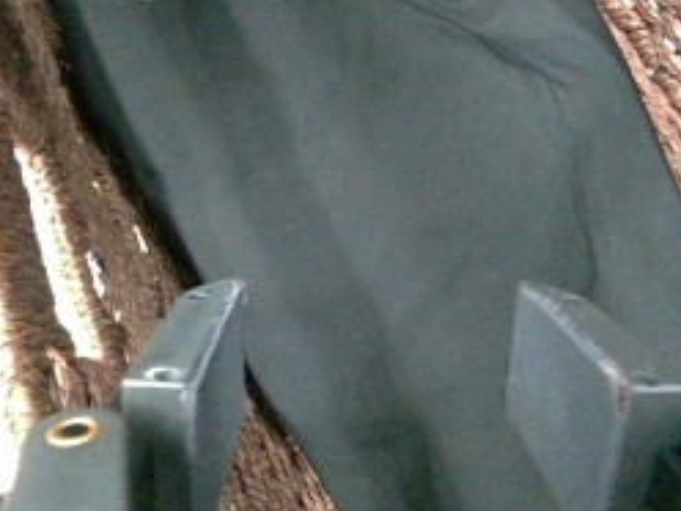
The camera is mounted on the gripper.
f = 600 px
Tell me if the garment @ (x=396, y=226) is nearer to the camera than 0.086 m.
no

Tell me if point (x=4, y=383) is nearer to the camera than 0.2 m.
yes

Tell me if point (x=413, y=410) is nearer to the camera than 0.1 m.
no

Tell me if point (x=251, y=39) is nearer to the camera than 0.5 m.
yes

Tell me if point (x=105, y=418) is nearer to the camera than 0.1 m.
yes

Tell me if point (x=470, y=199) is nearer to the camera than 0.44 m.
yes

